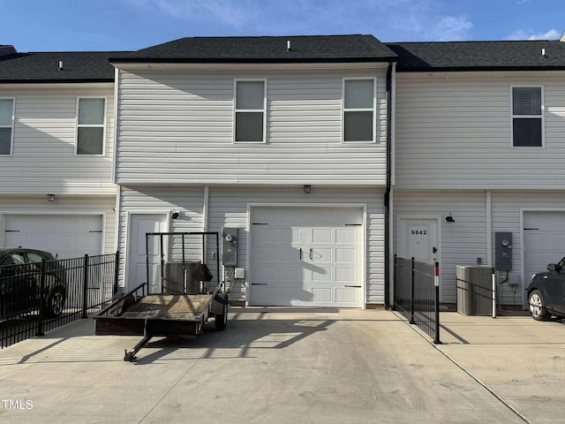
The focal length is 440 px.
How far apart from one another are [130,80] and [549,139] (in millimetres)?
10022

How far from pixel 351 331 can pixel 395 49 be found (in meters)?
7.80

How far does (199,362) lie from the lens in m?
5.97

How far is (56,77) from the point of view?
11.1m

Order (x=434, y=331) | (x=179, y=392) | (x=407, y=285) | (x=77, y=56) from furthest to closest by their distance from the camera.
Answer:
(x=77, y=56) > (x=407, y=285) > (x=434, y=331) > (x=179, y=392)

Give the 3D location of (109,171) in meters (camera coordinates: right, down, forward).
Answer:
(-4.35, -1.01, 11.05)

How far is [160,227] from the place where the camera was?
10461 mm

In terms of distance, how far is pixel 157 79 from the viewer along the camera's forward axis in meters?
10.3

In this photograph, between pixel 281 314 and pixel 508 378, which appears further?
pixel 281 314

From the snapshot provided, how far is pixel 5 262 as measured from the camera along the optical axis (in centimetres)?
800

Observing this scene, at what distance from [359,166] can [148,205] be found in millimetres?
5046

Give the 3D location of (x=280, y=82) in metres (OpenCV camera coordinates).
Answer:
(-0.05, -3.02, 10.23)

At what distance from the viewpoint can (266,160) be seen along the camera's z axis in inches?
398

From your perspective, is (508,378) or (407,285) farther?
(407,285)

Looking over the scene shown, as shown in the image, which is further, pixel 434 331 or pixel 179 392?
pixel 434 331

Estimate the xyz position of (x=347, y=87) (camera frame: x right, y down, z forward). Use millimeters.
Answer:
(1509, -2884, 10188)

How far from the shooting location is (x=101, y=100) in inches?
444

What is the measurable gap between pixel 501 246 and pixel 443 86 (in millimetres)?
4113

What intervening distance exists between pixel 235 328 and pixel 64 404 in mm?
3856

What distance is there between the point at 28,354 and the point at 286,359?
372cm

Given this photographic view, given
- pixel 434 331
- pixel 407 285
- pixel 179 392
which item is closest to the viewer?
pixel 179 392

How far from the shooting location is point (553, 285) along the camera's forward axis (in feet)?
28.0

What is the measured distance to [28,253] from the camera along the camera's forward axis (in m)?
8.78
